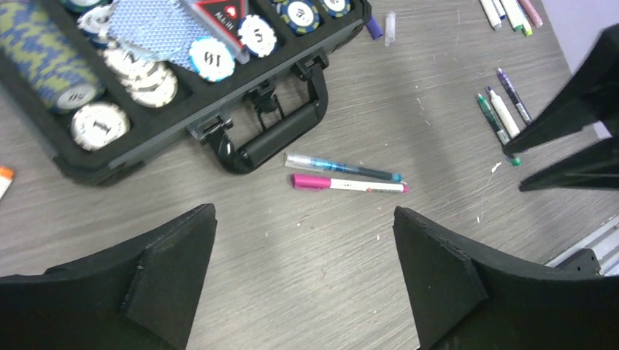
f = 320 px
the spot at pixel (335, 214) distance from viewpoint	34 centimeters
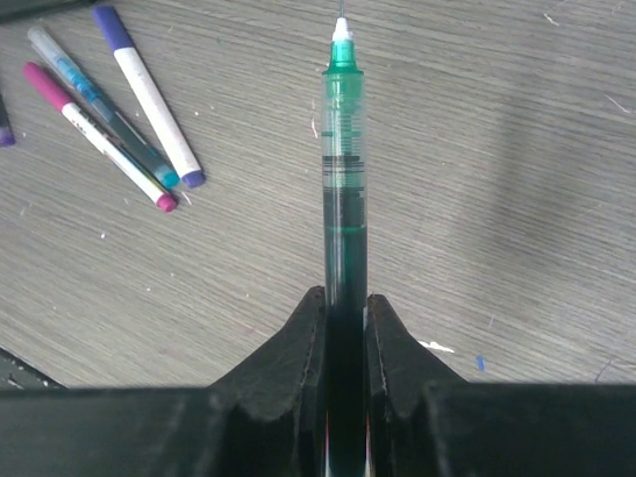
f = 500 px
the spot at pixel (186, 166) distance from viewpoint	30 centimeters
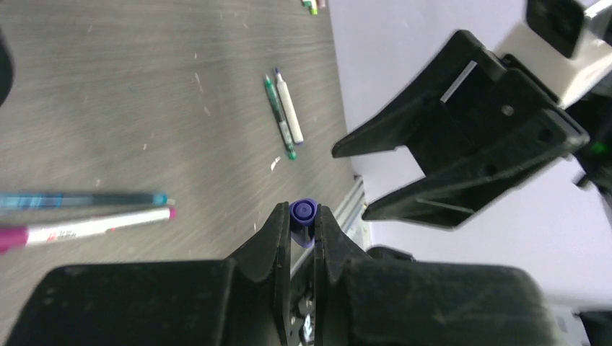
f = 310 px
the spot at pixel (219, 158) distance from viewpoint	32 centimeters
